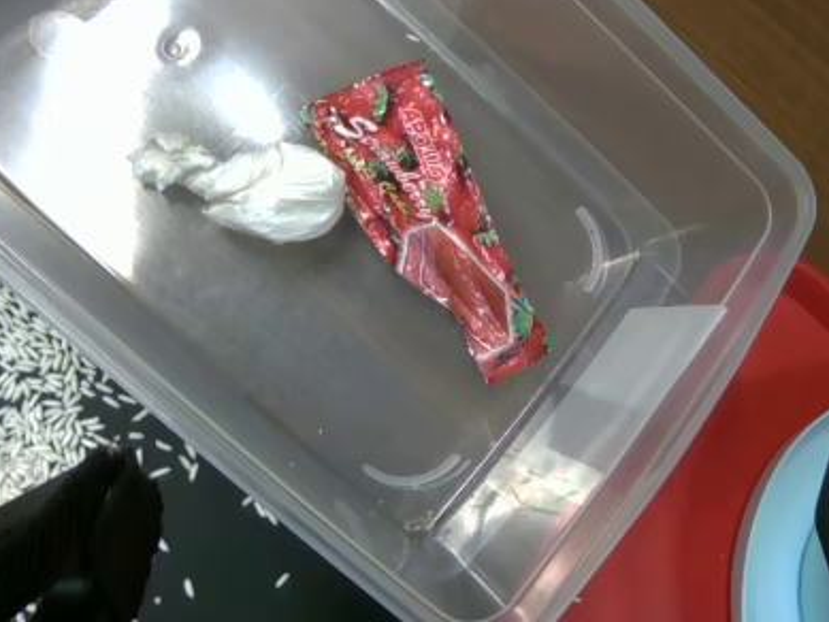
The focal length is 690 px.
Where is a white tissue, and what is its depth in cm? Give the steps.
Location: (271, 192)
Edge pixels: (144, 182), (343, 197)
Span in the image = sqrt((343 - 144)^2 + (197 - 182)^2) = 200 px
Real span: about 7.7 cm
Distance from the camera = focal length * real span / span in the image = 690 * 7.7 / 200 = 26.6 cm
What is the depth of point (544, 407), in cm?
28.8
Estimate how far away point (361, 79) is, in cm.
30.1
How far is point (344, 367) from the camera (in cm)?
27.5
